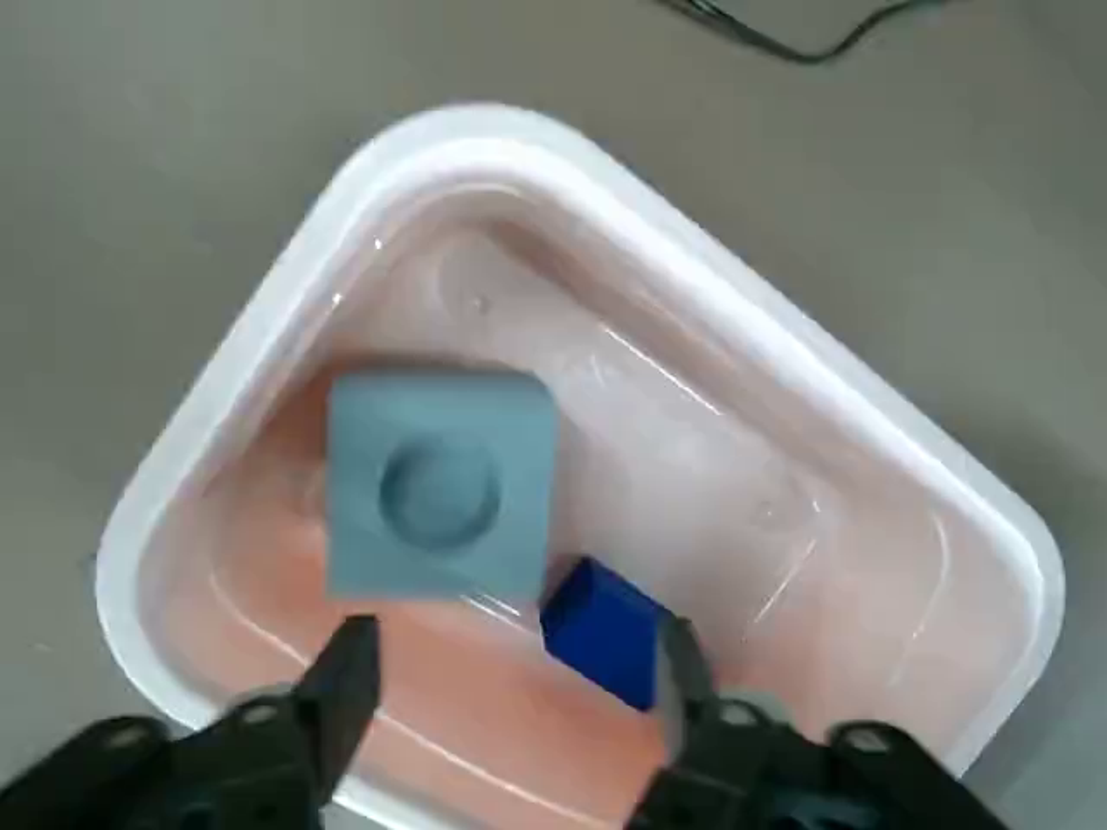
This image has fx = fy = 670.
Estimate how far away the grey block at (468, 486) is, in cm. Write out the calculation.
Actual size: about 10.5 cm
Endpoints: (326, 477), (554, 492)
Size in the image = sqrt((554 - 326)^2 + (492 - 477)^2) = 228 px
Depth = focal length * actual size / size in the image = 670 * 10.5 / 228 = 30.9 cm
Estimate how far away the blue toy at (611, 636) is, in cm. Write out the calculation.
Actual size: about 5.5 cm
Endpoints: (585, 677), (641, 591)
Size in the image = sqrt((641 - 585)^2 + (677 - 591)^2) = 103 px
Depth = focal length * actual size / size in the image = 670 * 5.5 / 103 = 35.8 cm
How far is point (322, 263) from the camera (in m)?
0.205
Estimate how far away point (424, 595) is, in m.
0.323
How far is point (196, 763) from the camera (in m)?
0.099
